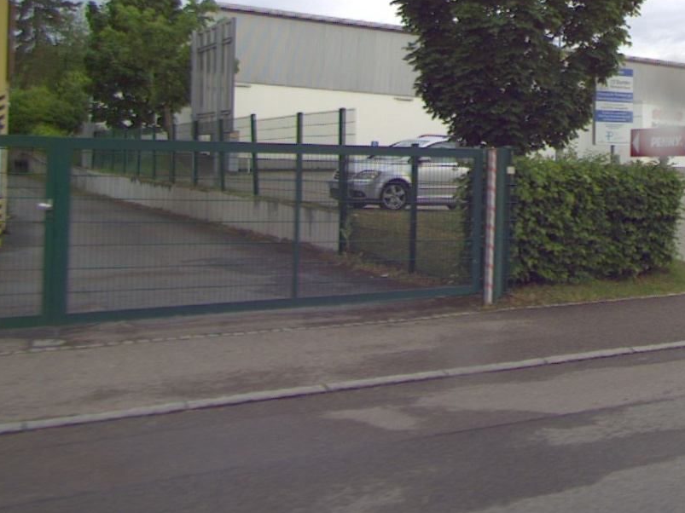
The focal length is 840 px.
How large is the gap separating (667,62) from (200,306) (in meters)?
53.1

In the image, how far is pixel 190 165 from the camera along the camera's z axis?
79.1 feet

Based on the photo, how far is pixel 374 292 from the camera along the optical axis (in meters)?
9.57

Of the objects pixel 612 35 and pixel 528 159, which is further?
pixel 612 35

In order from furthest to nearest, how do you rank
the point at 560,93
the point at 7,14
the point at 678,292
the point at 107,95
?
the point at 107,95
the point at 7,14
the point at 560,93
the point at 678,292

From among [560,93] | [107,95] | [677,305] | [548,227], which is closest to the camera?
[677,305]

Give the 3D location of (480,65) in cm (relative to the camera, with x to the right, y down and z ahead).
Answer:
(203, -269, 1204)

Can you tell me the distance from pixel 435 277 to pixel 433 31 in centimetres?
473

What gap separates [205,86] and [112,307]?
16.3m

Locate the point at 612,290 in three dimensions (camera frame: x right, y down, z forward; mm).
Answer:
(3208, 412, 9731)

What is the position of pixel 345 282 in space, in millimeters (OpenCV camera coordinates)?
(63, 254, 8922)

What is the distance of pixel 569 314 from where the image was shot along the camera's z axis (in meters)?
8.50

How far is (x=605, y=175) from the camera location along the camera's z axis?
35.0ft

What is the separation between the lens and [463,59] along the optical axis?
1191 centimetres

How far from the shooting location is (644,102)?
47.6m

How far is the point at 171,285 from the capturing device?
1034 cm

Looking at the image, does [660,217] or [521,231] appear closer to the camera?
[521,231]

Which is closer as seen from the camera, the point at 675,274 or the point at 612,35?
the point at 675,274

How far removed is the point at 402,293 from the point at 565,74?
15.2ft

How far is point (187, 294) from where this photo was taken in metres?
8.40

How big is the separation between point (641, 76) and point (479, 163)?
4853cm

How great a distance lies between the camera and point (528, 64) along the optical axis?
11.9 metres

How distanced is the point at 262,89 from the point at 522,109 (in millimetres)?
33544
